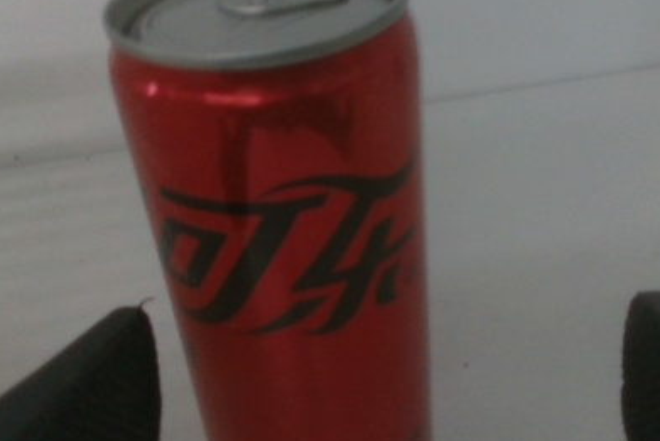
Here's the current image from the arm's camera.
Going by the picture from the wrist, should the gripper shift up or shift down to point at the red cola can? Up
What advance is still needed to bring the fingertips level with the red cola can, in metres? Around 0.017 m
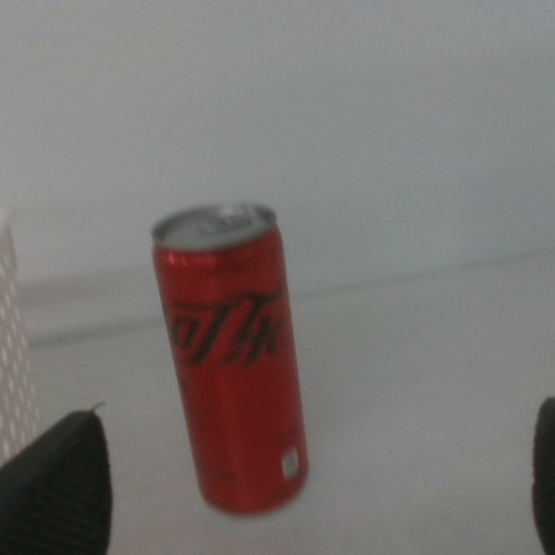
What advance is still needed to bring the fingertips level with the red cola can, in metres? Around 0.166 m
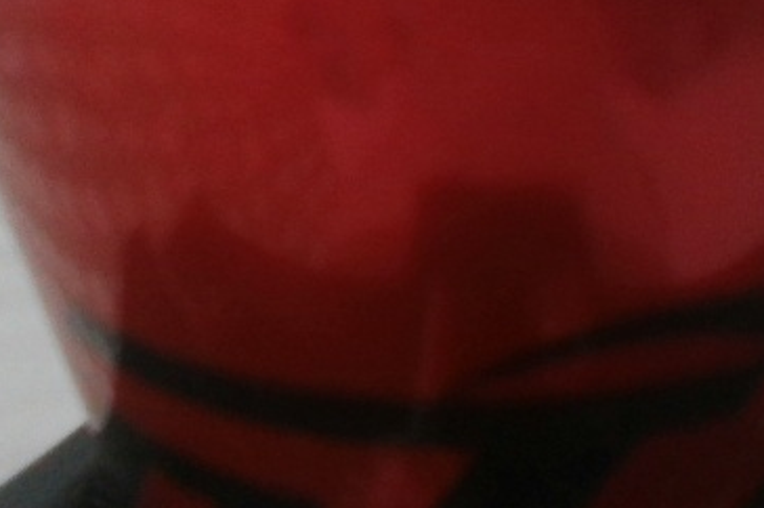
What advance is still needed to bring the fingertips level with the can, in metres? Around 0.149 m
